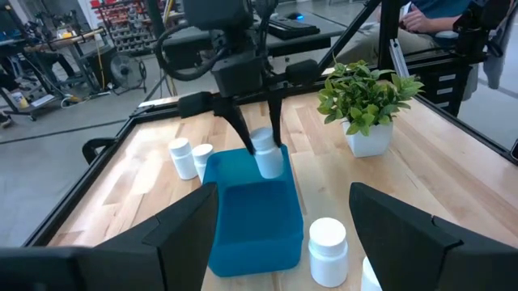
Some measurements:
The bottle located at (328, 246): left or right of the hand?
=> Right
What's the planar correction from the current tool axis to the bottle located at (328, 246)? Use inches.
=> Right: 2.0 inches, down: 4.4 inches
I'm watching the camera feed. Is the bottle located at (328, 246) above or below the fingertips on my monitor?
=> Below
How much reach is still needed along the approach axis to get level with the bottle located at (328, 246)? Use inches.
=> About 4.0 inches
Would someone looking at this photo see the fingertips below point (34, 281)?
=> No
